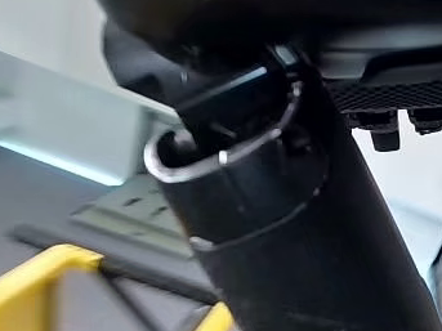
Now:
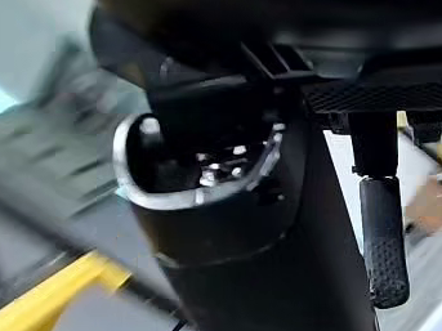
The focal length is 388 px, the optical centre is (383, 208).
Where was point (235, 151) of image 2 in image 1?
moved
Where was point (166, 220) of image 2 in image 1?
on the gripper
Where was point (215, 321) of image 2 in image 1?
on the gripper
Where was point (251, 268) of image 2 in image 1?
on the gripper
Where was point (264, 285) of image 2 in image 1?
on the gripper
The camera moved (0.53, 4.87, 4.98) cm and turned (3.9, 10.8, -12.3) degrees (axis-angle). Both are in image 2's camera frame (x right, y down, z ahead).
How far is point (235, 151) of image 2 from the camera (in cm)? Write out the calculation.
Same point in image 1: it moved, so can't triangulate
Estimated depth: about 6.4 cm
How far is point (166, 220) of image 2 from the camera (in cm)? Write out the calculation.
Same point in image 1: it moves with the camera, so can't triangulate
Estimated depth: about 6.0 cm
